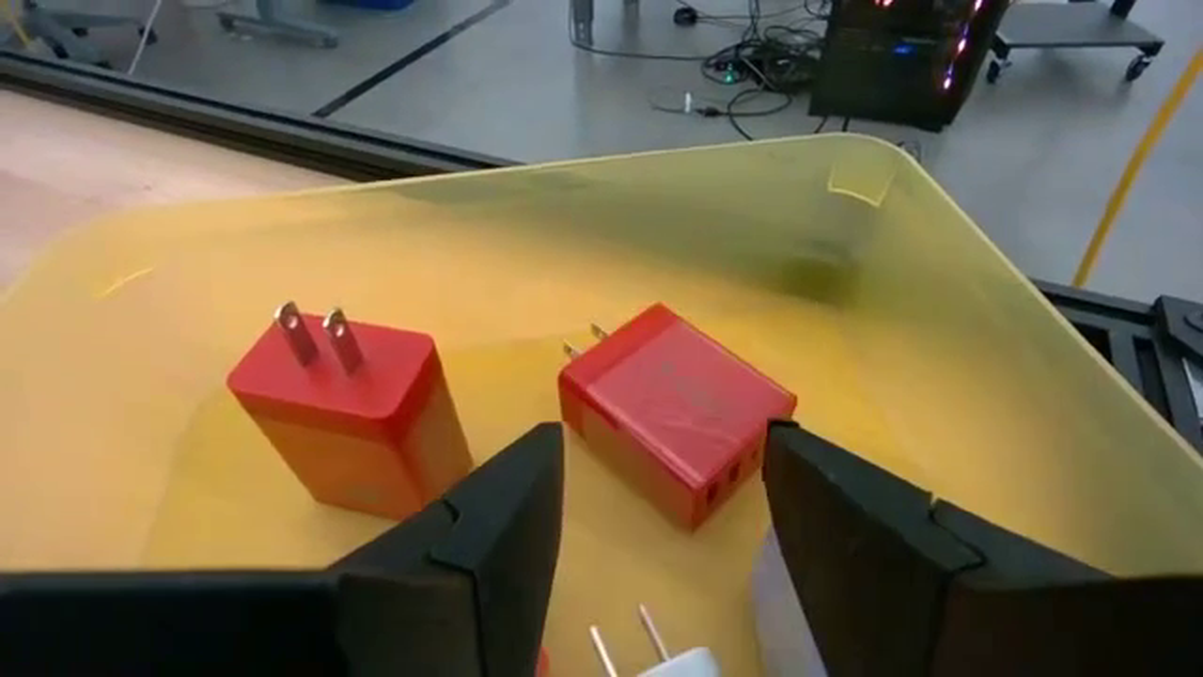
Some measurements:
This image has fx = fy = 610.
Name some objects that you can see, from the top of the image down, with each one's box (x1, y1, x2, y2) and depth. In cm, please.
- black electronic box: [810, 0, 1009, 132], 191.0 cm
- black cable: [647, 88, 726, 117], 216.6 cm
- yellow plastic bin: [0, 134, 1203, 677], 21.6 cm
- red charger: [227, 303, 472, 519], 13.8 cm
- red charger: [558, 305, 797, 530], 17.1 cm

